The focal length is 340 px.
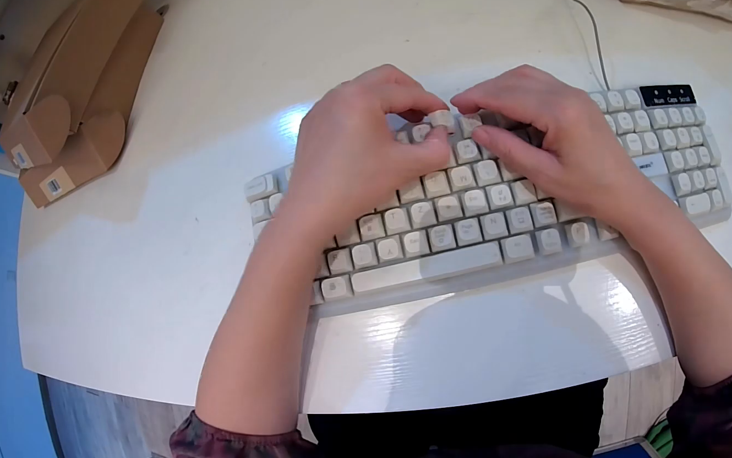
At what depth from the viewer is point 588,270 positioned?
0.697 feet

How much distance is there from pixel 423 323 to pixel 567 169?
5.86 inches

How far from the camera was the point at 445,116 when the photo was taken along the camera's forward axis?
23.0 cm

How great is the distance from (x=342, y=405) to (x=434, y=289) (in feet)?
0.396

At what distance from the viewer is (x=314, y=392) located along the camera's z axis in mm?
254

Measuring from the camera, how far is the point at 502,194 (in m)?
0.220

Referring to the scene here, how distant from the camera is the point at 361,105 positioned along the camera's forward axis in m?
0.185

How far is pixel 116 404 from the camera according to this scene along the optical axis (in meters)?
1.285

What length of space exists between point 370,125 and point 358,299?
124mm

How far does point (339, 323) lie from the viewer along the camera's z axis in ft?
0.851

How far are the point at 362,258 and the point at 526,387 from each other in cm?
15.8

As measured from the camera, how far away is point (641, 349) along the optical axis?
0.615ft

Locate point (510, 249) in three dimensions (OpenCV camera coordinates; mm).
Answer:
(97, 12, 213)

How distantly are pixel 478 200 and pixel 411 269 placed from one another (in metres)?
0.067

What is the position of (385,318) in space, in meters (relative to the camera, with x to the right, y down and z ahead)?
(0.015, 0.067, 0.251)

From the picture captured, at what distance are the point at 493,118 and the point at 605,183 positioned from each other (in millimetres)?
102

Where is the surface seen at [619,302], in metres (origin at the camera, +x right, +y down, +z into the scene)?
(0.193, 0.050, 0.200)

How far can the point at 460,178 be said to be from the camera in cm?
22.9
